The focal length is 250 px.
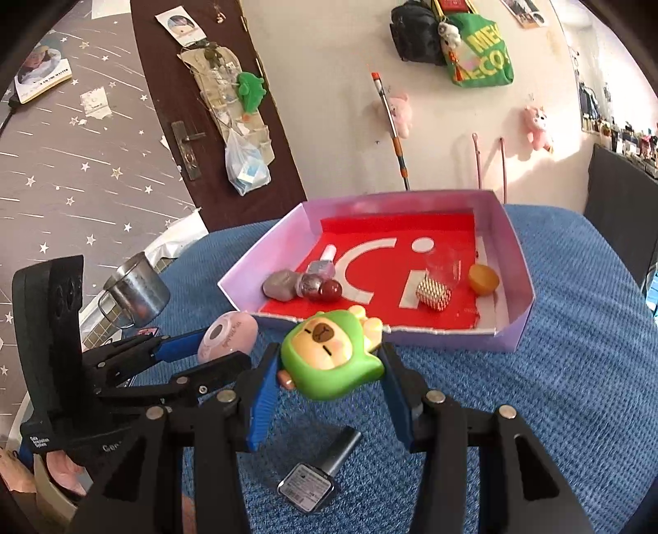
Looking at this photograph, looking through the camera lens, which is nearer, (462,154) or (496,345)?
(496,345)

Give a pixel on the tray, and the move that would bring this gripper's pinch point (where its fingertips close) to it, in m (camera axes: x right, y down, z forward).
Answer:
[510, 263], offset (0.187, -0.059, 0.083)

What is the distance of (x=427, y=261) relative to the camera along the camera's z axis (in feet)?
1.026

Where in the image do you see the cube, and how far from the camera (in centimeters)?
(433, 293), 23.9 centimeters

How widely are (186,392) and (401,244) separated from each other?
33.1cm

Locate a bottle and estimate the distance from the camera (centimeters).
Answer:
(315,479), 13.8 centimeters

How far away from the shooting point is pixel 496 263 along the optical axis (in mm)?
268

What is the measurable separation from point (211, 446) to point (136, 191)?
83.5 centimetres

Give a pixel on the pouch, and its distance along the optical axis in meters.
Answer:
[281, 284], 0.329 meters

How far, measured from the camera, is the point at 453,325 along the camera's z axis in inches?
8.87

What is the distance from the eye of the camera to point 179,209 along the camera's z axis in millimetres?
729

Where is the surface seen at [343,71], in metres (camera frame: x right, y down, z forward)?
(0.073, -1.120, 0.965)

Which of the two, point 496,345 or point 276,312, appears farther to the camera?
point 276,312

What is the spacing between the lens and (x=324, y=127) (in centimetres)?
123.1

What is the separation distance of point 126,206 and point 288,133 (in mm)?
1099

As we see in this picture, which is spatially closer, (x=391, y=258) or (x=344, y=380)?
(x=344, y=380)

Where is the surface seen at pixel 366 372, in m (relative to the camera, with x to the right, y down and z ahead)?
(0.016, 0.037, 0.102)

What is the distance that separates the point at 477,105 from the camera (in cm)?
84.5

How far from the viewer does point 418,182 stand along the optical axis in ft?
4.153

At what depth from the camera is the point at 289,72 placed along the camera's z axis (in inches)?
40.85

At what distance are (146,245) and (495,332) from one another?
0.856m

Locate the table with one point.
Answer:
(576, 370)
